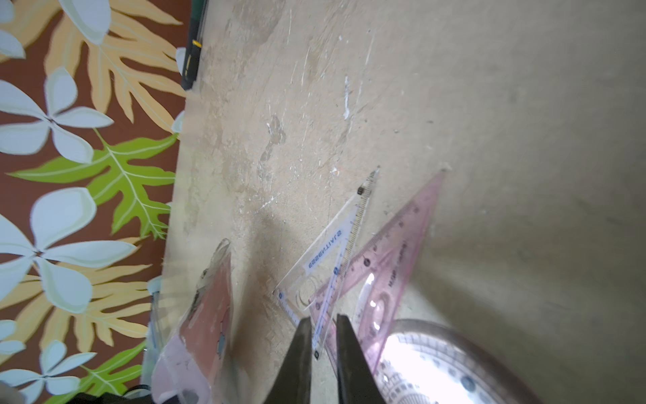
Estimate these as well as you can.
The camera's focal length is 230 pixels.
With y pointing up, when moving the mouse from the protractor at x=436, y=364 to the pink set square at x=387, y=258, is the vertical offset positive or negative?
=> positive
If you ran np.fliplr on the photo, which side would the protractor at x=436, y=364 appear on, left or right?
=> left
